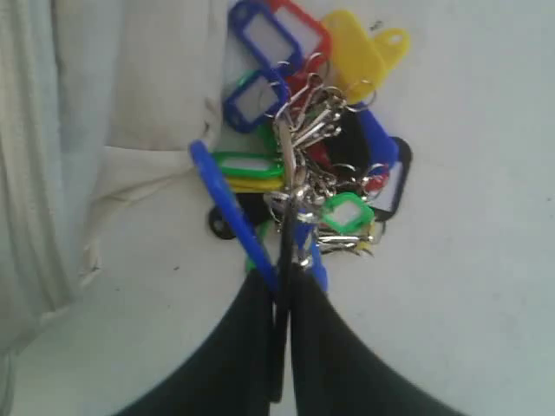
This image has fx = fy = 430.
- Could you estimate how far pixel 391,316 is from the camera?
- ~0.263 metres
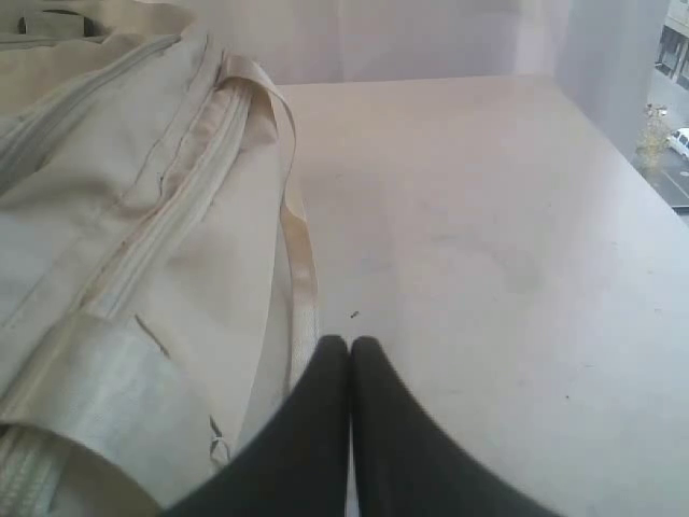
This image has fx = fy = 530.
- Could you estimate how far pixel 483,308 is from the camera?
- ~0.354 metres
